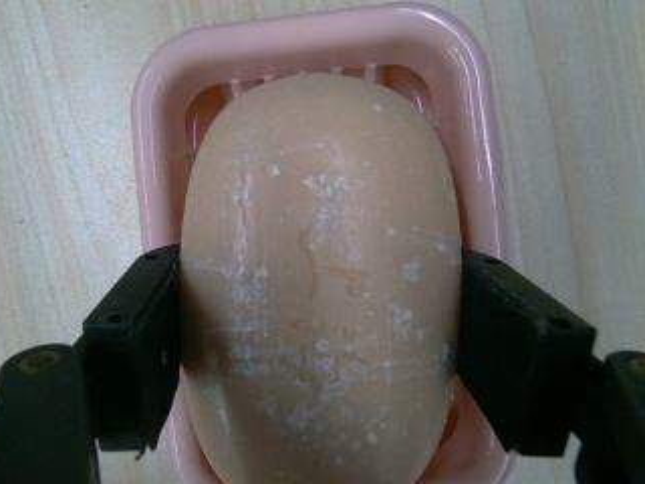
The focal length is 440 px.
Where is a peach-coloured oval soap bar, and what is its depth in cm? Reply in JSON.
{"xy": [321, 257], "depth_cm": 7.3}
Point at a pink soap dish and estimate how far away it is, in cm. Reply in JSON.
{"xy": [398, 45], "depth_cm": 10.2}
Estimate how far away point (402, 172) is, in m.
0.076
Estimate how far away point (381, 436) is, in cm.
7.3
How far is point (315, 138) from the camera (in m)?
0.074
